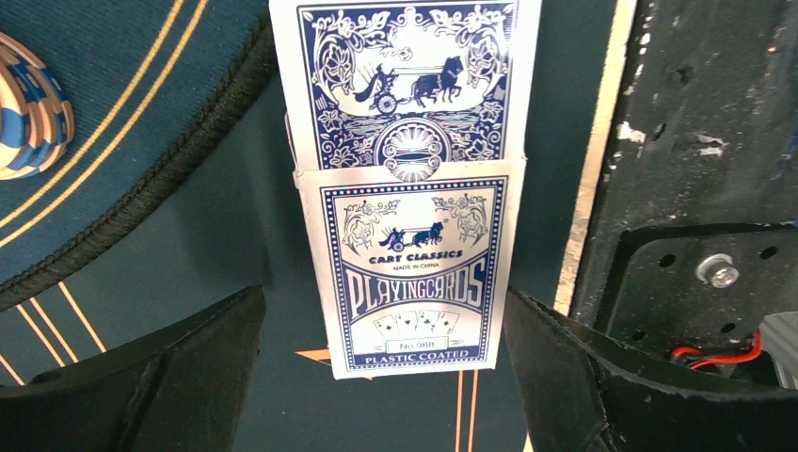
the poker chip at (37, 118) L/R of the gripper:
left
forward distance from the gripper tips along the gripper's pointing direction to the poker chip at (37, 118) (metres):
0.009
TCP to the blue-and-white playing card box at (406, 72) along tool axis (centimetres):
1.6
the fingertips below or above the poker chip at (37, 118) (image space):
below
